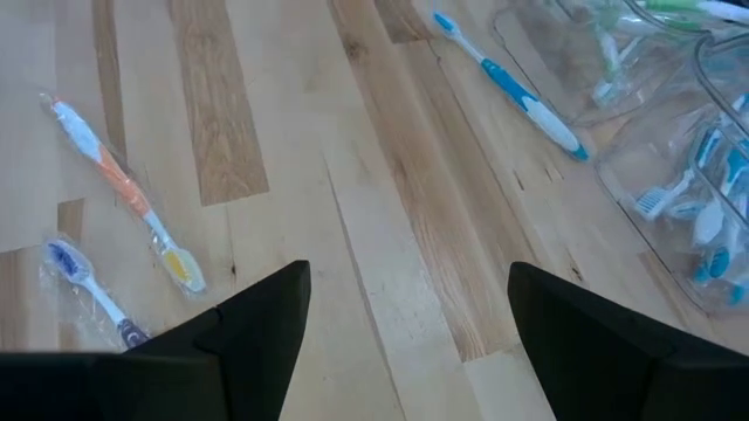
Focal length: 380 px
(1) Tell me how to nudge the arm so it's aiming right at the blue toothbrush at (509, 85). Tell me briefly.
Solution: The move is 0.103m to the right and 0.043m up.
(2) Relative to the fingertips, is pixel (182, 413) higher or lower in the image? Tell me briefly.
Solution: In the image, pixel (182, 413) appears lower than the fingertips.
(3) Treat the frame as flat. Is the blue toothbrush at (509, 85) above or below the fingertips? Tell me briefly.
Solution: The blue toothbrush at (509, 85) appears above the fingertips in the frame.
